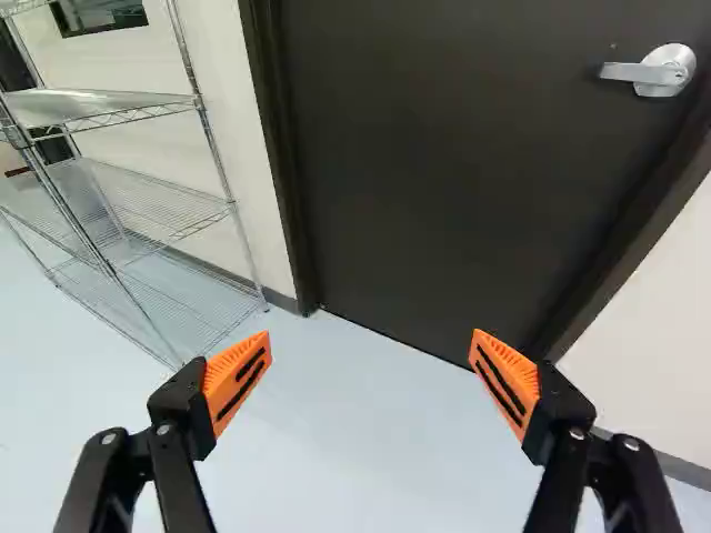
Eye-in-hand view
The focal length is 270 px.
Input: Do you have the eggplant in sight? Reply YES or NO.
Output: NO
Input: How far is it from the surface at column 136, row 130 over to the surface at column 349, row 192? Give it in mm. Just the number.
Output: 846
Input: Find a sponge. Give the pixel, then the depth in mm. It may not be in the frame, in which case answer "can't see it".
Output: can't see it
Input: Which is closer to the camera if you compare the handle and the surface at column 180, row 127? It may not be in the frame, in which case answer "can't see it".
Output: handle
